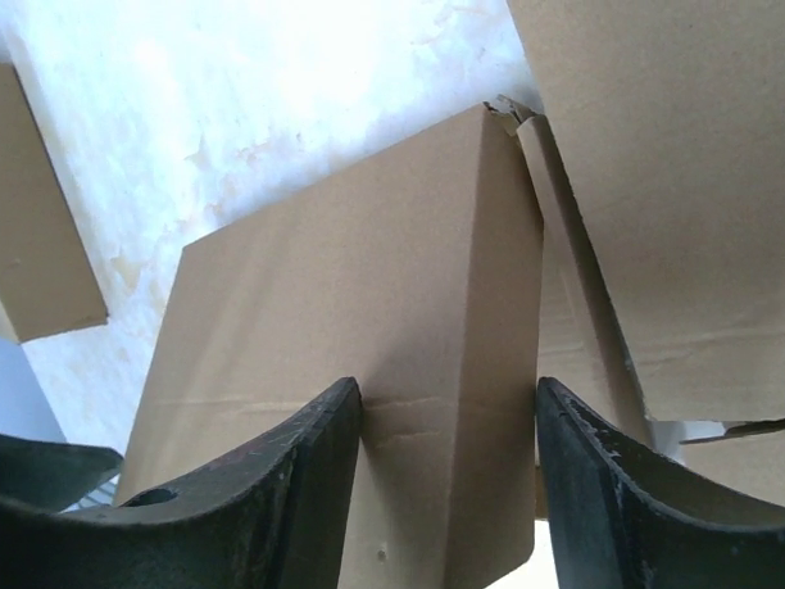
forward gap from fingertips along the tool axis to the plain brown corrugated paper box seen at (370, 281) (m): 0.032
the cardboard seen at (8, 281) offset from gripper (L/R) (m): left by 0.308
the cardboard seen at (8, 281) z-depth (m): 0.376
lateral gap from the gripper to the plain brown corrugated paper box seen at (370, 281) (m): left by 0.023
